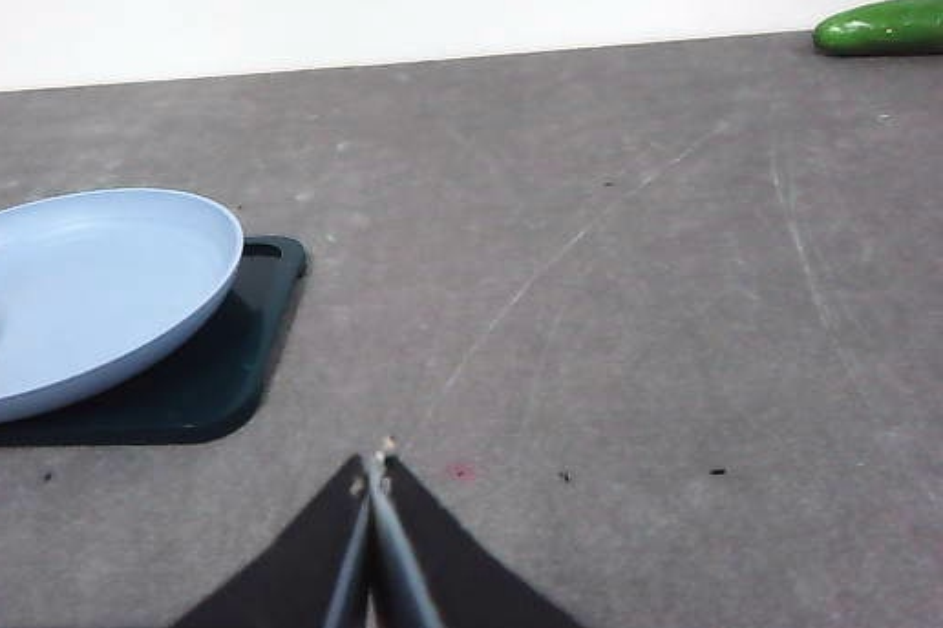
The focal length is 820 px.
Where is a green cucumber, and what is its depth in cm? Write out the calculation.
Location: (903, 26)
Endpoints: (878, 2), (878, 53)
Size in pixels = 53 − 2 = 51 px
Physical size ≈ 4.0 cm
Distance from the camera = focal length × physical size / size in pixels = 820 × 4.0 / 51 = 64.3 cm
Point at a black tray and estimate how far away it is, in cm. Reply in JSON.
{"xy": [201, 393], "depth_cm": 34.9}
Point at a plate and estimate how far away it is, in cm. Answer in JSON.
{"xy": [72, 291], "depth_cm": 42.3}
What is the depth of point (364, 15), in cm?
72.9
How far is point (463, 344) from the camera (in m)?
0.37
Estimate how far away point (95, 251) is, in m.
0.45
